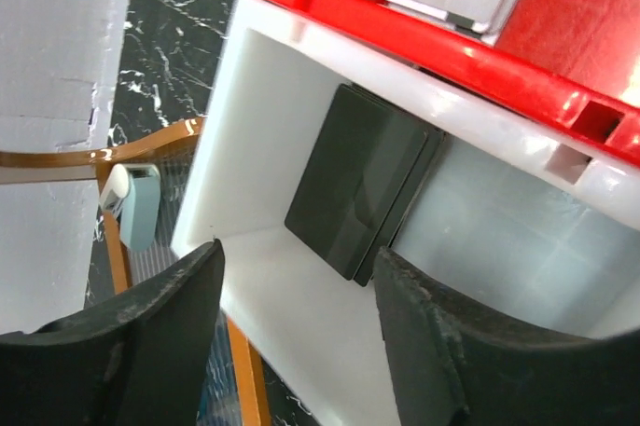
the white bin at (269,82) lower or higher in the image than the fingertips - Higher.
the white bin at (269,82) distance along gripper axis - 6 cm.
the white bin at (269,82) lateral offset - Left by 1 cm.
